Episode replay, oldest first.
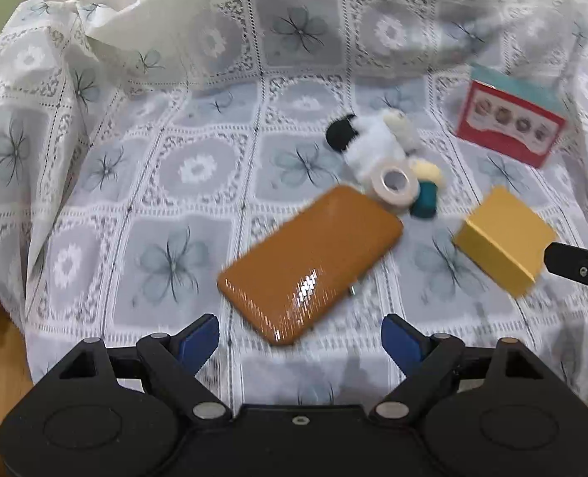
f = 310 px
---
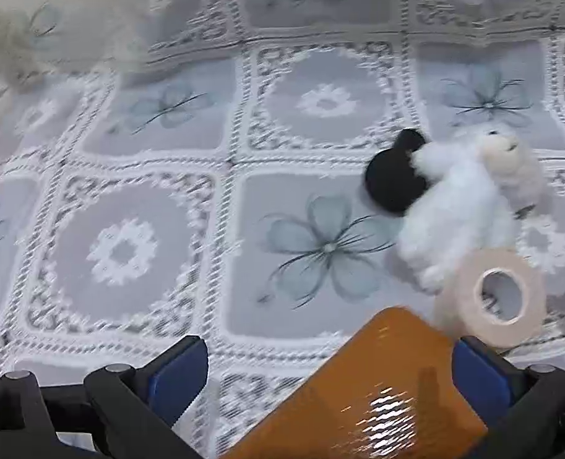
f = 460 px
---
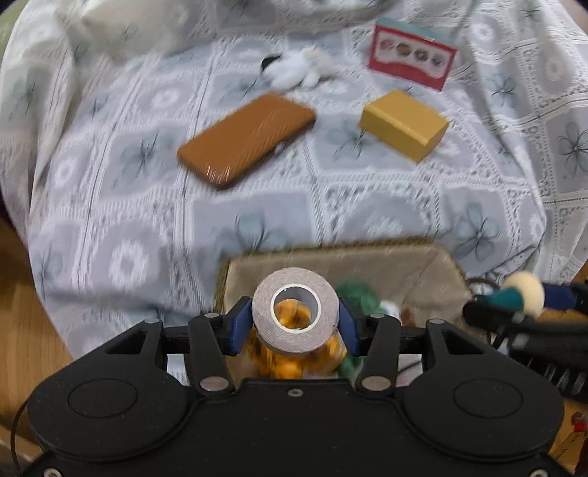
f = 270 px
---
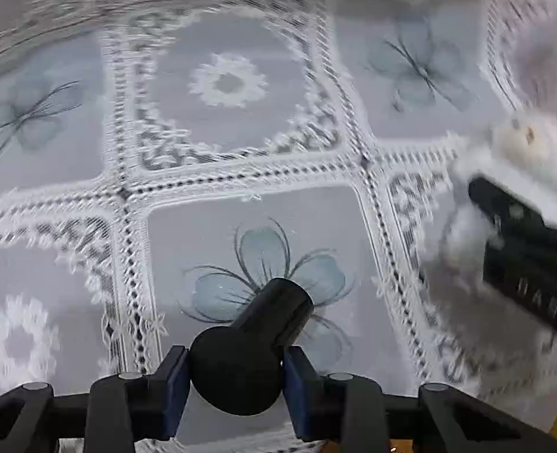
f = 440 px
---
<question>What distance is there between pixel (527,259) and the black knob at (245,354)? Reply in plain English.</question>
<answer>It's about 0.103 m.</answer>
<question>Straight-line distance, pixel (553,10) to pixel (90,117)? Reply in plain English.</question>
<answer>That's roughly 0.301 m.</answer>
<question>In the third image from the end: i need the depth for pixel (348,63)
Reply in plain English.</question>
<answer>Estimated at 0.341 m.</answer>
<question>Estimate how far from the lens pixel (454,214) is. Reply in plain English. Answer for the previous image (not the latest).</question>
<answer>Around 0.253 m.</answer>
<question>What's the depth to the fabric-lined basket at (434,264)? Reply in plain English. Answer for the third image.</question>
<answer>I'd say 0.265 m.</answer>
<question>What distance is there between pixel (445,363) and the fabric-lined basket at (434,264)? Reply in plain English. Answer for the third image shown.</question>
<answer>Looks like 0.230 m.</answer>
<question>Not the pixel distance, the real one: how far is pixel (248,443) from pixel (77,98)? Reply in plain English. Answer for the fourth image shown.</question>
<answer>Somewhere around 0.202 m.</answer>
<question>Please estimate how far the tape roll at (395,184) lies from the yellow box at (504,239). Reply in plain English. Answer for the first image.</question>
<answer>Roughly 0.114 m.</answer>
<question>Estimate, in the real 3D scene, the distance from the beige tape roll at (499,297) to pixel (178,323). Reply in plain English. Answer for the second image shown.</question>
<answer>My estimate is 0.161 m.</answer>
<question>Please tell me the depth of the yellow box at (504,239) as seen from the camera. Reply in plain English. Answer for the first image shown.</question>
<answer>Its depth is about 0.224 m.</answer>
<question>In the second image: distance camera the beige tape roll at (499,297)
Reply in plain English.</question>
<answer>0.200 m from the camera.</answer>
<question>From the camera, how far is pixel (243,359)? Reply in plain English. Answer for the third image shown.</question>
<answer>Around 0.197 m.</answer>
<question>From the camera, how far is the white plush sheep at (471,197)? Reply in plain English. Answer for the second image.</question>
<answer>0.219 m from the camera.</answer>
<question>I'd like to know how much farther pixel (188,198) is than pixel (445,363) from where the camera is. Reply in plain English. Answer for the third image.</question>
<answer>by 0.174 m</answer>
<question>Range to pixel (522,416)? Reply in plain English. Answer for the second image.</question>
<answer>It's roughly 0.072 m from the lens.</answer>
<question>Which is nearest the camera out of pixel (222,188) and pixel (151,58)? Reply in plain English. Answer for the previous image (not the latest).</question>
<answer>Pixel (222,188) is closer to the camera.</answer>
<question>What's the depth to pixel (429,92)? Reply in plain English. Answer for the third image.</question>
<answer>Its depth is about 0.371 m.</answer>
